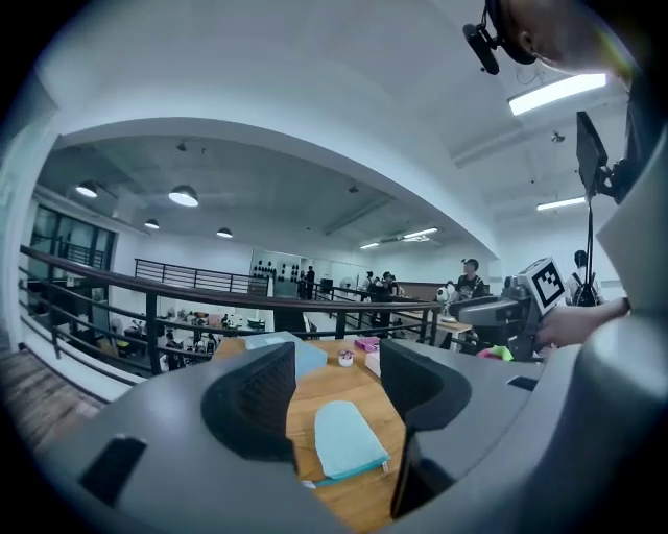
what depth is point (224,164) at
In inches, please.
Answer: 104.3 in.
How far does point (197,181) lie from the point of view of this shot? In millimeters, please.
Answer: 3074 mm.
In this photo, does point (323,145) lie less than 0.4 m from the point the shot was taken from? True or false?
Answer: False.
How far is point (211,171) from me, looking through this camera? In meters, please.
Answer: 2.803 m.
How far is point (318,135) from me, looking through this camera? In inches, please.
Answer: 39.8 in.
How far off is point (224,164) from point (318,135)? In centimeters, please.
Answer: 301.3 cm.
